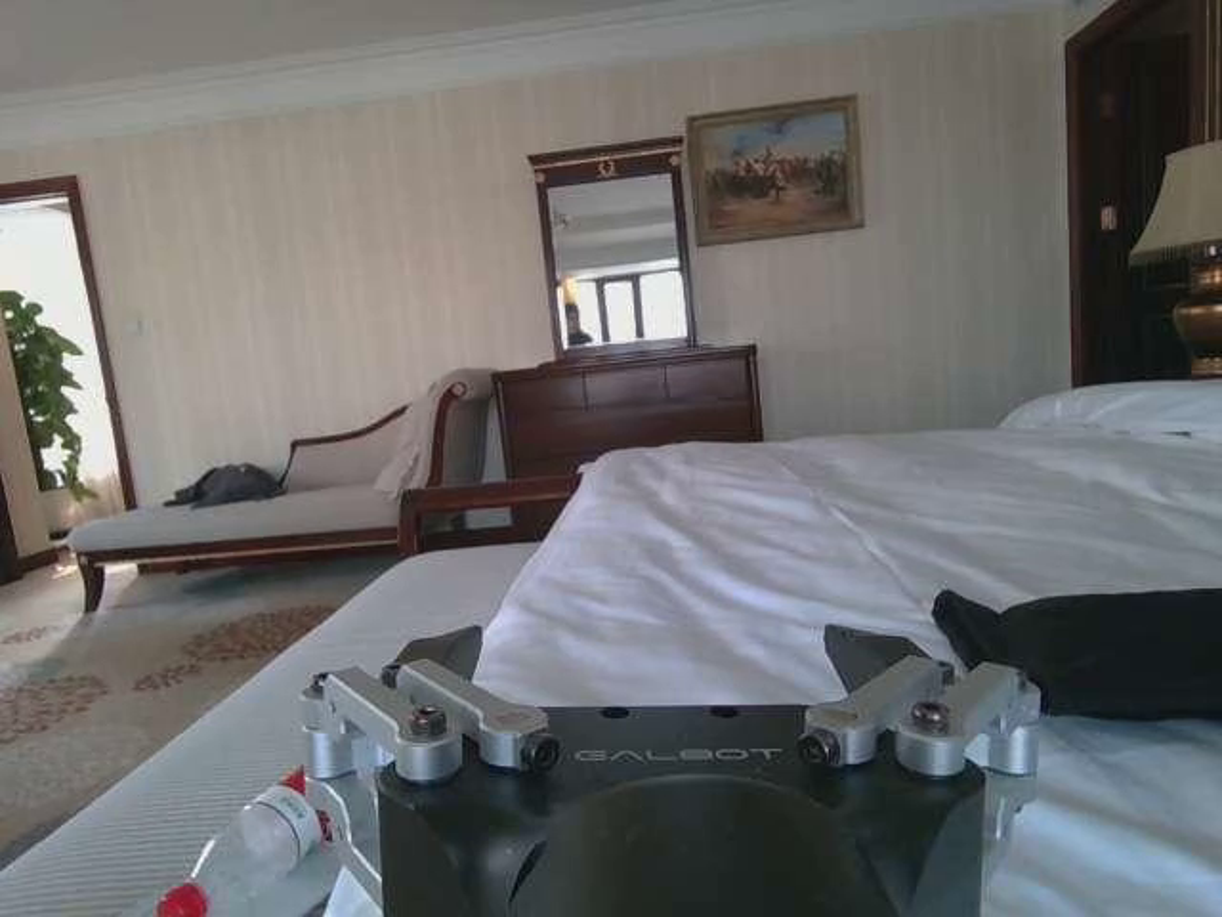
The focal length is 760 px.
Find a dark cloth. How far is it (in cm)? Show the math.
Position in the image: (231, 482)
Endpoints: (177, 491), (273, 478)
Size in the image = √((273 - 177)² + (491 - 478)²) = 97 px
Real size ≈ 45.8 cm
Distance from the camera = focal length × real size / size in the image = 760 × 45.8 / 97 = 358.8 cm
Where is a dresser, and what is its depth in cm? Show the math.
Position in the image: (569, 411)
Endpoints: (503, 425), (757, 388)
Size in the image = √((757 - 503)² + (425 - 388)²) = 257 px
Real size ≈ 113.4 cm
Distance from the camera = focal length × real size / size in the image = 760 × 113.4 / 257 = 335.3 cm
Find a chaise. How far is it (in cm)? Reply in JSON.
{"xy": [409, 444], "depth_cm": 330.3}
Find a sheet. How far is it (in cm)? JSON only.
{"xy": [690, 577], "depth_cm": 74.6}
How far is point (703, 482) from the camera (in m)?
1.279
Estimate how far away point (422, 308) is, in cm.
381.0
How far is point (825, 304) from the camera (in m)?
3.693
